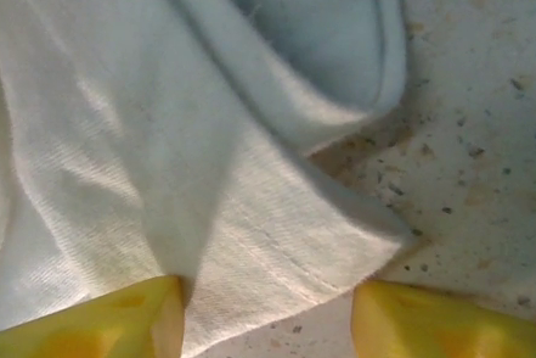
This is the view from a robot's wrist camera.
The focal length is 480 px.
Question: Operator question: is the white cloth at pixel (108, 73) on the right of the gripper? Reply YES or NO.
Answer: NO

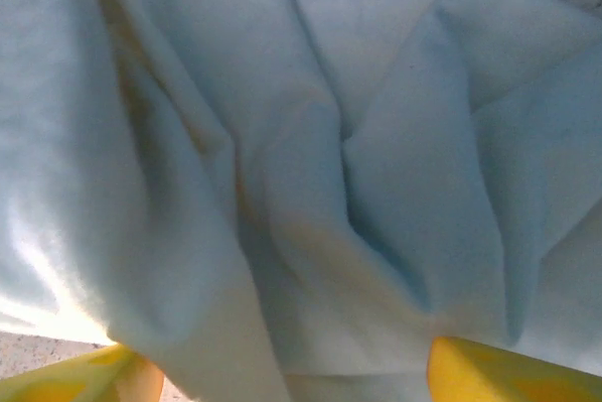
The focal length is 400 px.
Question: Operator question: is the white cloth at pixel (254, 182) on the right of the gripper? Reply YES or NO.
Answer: NO

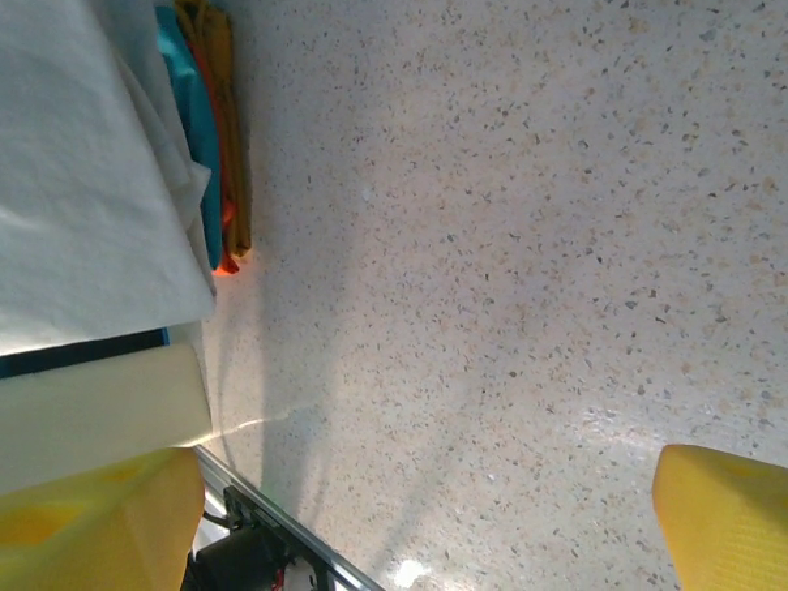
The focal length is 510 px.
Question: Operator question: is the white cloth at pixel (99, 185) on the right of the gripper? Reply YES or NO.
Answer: NO

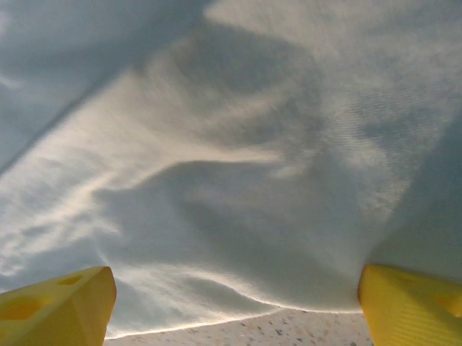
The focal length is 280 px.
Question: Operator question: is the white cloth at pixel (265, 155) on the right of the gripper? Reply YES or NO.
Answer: YES

